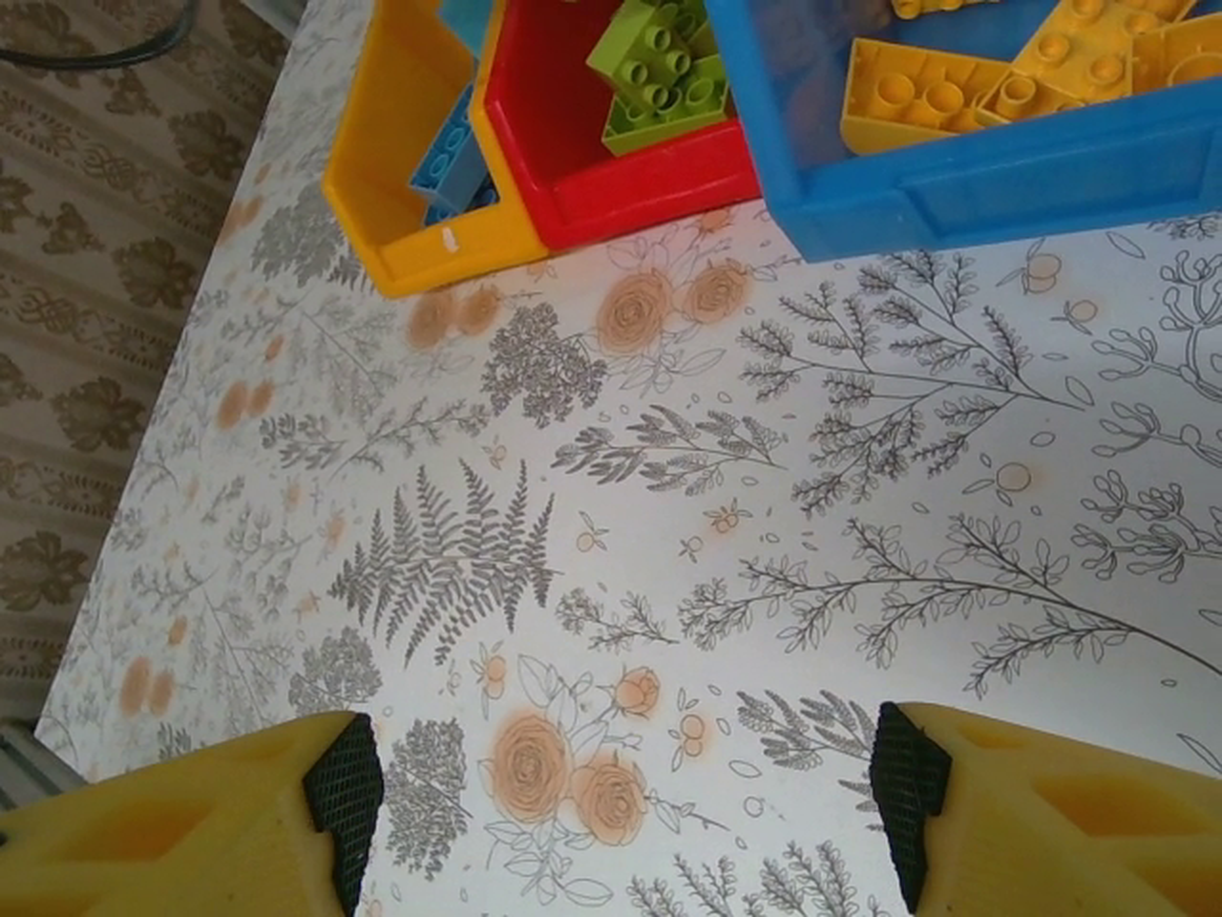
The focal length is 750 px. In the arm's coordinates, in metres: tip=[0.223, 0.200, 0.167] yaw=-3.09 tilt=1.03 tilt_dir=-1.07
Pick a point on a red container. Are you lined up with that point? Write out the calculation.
Red container: pixel (611, 201)
Going straight down, the gripper lands at: (951, 771)
Error right in the image ≈ -0.079 m
Error up in the image ≈ 0.220 m
Image right, in the arm's axes = (cos(yaw), sin(yaw)) = (cos(-3.09), sin(-3.09)) = (-0.999, -0.052)
Image up, in the arm's axes = (-sin(yaw), cos(yaw)) = (0.052, -0.999)
Move = error right × image right + error up × image up = -0.079 × (-0.999, -0.052) + 0.220 × (0.052, -0.999) = (0.090, -0.216) m
New position = tip + move = (0.223, 0.200) + (0.090, -0.216) = (0.313, -0.016) m
Distance to move = √(0.090² + (-0.216)²) = 0.234 m
Lined up (within 0.02 m)? 0.234 ≥ 0.02, so no
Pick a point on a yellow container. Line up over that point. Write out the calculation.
Yellow container: pixel (411, 239)
Going straight down, the gripper lands at: (951, 771)
Error right in the image ≈ -0.197 m
Error up in the image ≈ 0.257 m
Image right, in the arm's axes = (cos(yaw), sin(yaw)) = (cos(-3.09), sin(-3.09)) = (-0.999, -0.052)
Image up, in the arm's axes = (-sin(yaw), cos(yaw)) = (0.052, -0.999)
Move = error right × image right + error up × image up = -0.197 × (-0.999, -0.052) + 0.257 × (0.052, -0.999) = (0.210, -0.246) m
New position = tip + move = (0.223, 0.200) + (0.210, -0.246) = (0.433, -0.046) m
Distance to move = √(0.210² + (-0.246)²) = 0.323 m
Lined up before the move (within 0.02 m)? 0.323 ≥ 0.02, so no
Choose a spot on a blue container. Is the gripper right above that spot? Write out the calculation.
Blue container: pixel (993, 182)
Going straight down, the gripper lands at: (951, 771)
Error right in the image ≈ 0.054 m
Error up in the image ≈ 0.144 m
Image right, in the arm's axes = (cos(yaw), sin(yaw)) = (cos(-3.09), sin(-3.09)) = (-0.999, -0.052)
Image up, in the arm's axes = (-sin(yaw), cos(yaw)) = (0.052, -0.999)
Move = error right × image right + error up × image up = 0.054 × (-0.999, -0.052) + 0.144 × (0.052, -0.999) = (-0.046, -0.147) m
New position = tip + move = (0.223, 0.200) + (-0.046, -0.147) = (0.177, 0.053) m
Distance to move = √((-0.046)² + (-0.147)²) = 0.154 m
Lined up (within 0.02 m)? 0.154 ≥ 0.02, so no
